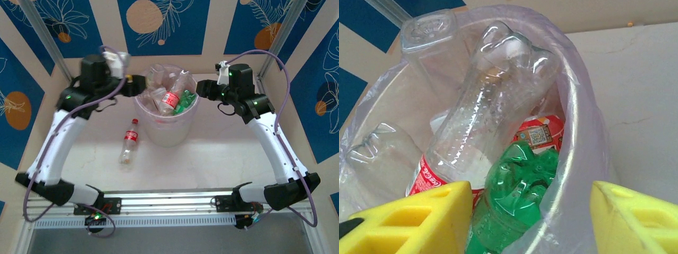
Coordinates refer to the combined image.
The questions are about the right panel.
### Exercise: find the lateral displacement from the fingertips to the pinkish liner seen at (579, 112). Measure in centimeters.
It comes to 3.1 cm to the right.

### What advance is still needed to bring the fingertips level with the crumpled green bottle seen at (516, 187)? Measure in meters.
Around 0.050 m to go.

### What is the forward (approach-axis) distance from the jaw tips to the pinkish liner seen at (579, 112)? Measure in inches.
2.8 in from the fingertips.

